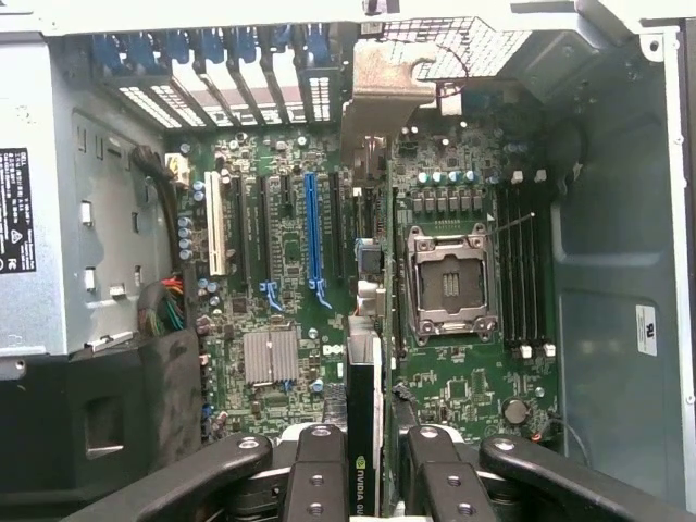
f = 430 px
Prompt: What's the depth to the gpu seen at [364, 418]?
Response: 5.0in

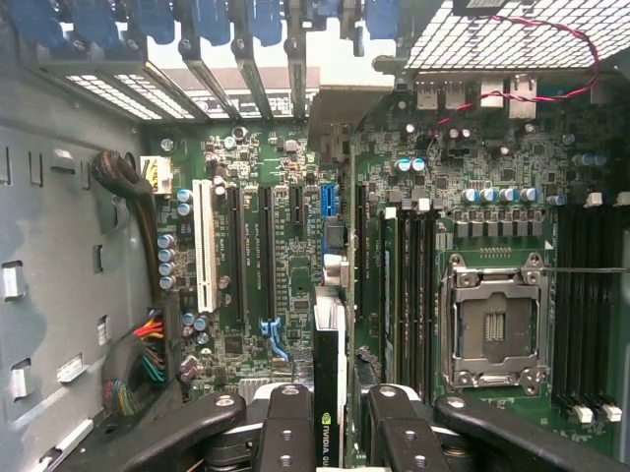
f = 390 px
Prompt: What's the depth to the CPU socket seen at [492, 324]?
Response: 10.6in

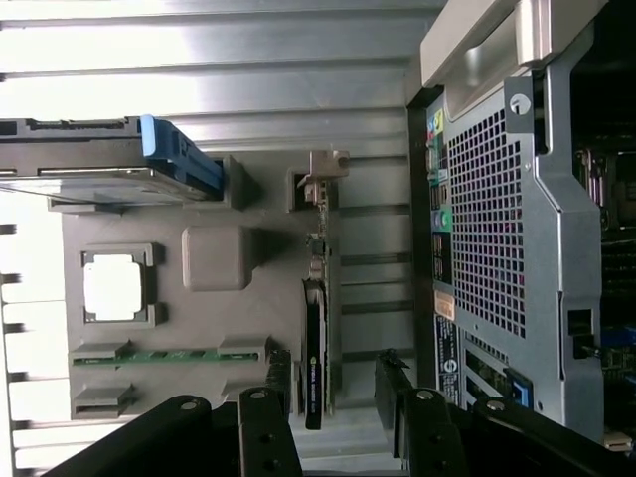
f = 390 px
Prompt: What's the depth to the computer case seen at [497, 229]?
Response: 7.9in

